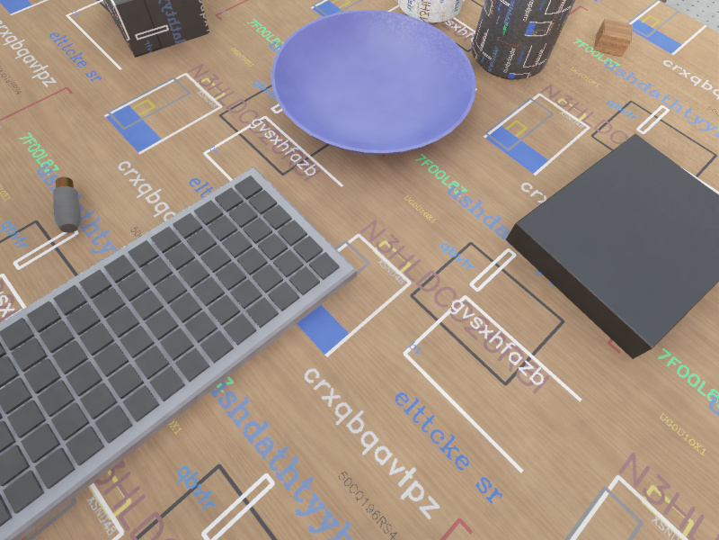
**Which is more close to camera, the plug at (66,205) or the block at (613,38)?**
the plug

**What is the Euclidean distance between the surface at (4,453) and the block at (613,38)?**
about 62.3 cm

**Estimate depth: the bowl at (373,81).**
about 46.4 cm

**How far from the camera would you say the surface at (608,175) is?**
about 39.2 cm

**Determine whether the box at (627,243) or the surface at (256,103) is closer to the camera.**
the box at (627,243)

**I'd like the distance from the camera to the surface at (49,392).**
about 30.1 cm

